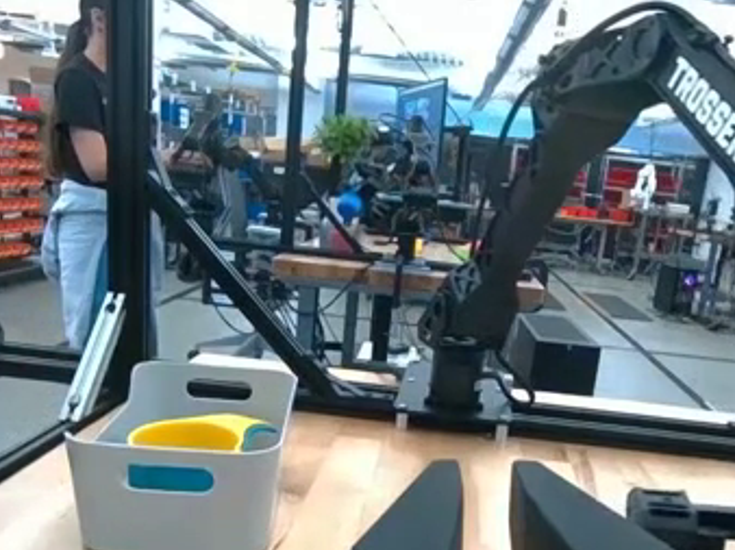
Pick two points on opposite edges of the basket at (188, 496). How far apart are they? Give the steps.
Physical span ≈ 12.8 cm
Edge pixels: (67, 451), (280, 462)
Span in the image = √((280 - 67)² + (462 - 451)²) = 213 px
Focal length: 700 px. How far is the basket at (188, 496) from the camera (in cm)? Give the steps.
Depth = focal length · physical span / span in the image = 700 · 12.8 / 213 = 42.1 cm
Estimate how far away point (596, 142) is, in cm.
57.0
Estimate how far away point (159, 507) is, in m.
0.436
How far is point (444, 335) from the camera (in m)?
0.733
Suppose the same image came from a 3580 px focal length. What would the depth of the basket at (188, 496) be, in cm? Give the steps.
Depth = focal length · physical span / span in the image = 3580 · 12.8 / 213 = 215.1 cm
